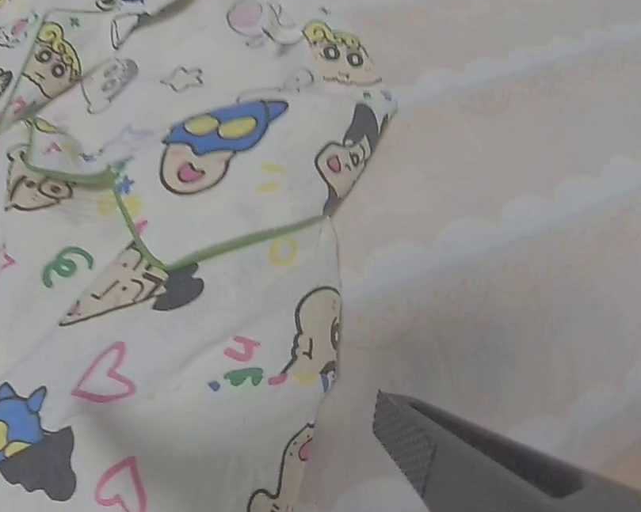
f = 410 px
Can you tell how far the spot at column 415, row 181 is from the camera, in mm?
approx. 174 mm
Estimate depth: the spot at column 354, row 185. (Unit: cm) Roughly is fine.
approx. 17 cm
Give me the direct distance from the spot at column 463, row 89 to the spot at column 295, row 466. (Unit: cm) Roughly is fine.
approx. 18 cm
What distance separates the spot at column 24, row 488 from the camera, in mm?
approx. 116 mm
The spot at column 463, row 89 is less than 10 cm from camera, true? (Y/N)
N
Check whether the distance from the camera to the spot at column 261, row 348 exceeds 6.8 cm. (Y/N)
Y
